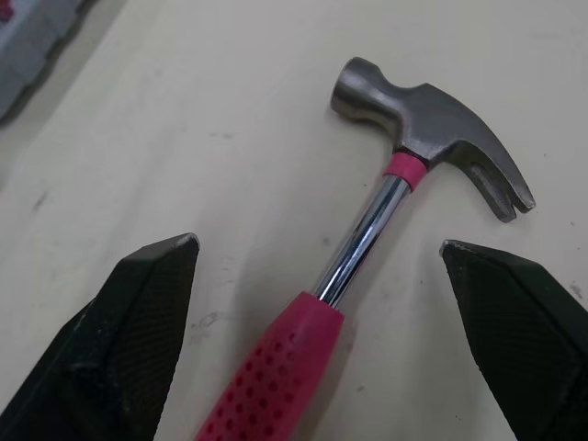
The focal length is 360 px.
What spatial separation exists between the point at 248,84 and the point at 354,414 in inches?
4.74

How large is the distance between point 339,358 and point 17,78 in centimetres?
16.0

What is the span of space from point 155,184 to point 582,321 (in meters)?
0.125

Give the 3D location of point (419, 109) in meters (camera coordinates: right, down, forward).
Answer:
(0.041, -0.036, 0.115)

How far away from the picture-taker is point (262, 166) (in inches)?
5.06

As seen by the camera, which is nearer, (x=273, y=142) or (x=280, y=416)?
(x=280, y=416)

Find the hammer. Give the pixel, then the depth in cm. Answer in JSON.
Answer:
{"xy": [367, 231], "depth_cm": 11.1}

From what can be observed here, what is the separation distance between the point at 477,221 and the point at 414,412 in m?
0.062

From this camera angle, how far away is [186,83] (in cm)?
14.3

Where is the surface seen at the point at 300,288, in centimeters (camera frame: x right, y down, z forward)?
(0.2, 2.1, 11.5)

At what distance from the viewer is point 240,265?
0.389ft

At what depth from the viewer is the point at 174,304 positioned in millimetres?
82

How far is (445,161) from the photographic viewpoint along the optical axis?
12.0cm

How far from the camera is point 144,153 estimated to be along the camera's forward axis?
0.135 m

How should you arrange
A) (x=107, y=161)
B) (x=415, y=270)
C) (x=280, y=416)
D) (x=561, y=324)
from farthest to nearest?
(x=107, y=161) > (x=415, y=270) > (x=280, y=416) > (x=561, y=324)

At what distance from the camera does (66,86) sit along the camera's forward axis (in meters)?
0.148

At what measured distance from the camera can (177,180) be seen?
130 millimetres
